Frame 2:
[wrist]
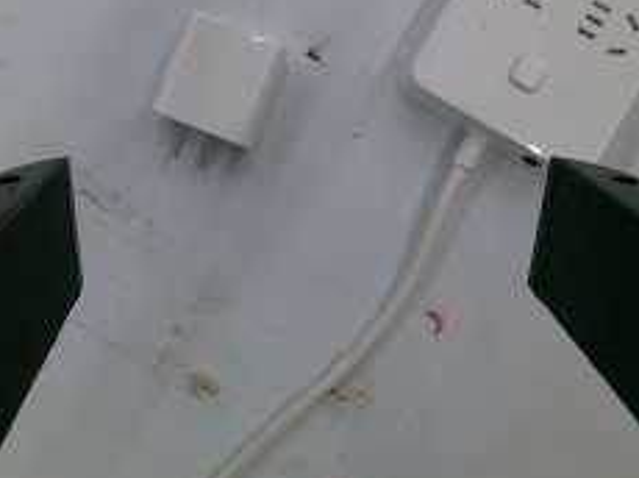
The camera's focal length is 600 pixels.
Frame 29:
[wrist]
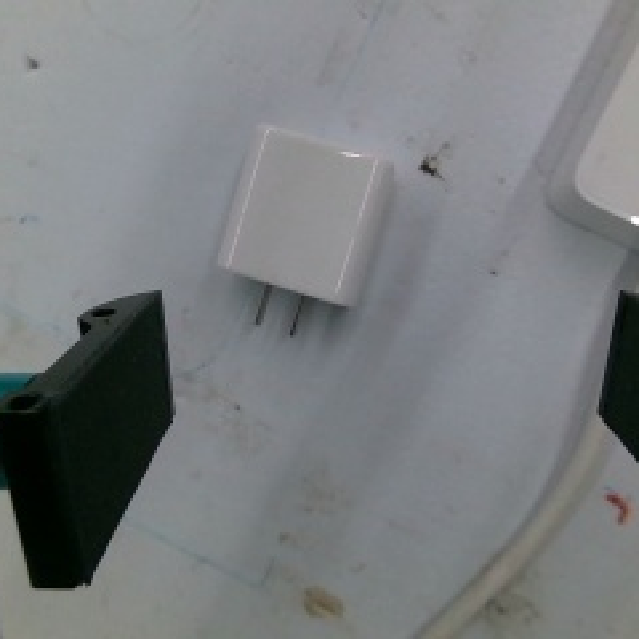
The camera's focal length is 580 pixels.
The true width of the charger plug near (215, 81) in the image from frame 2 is 5 cm.
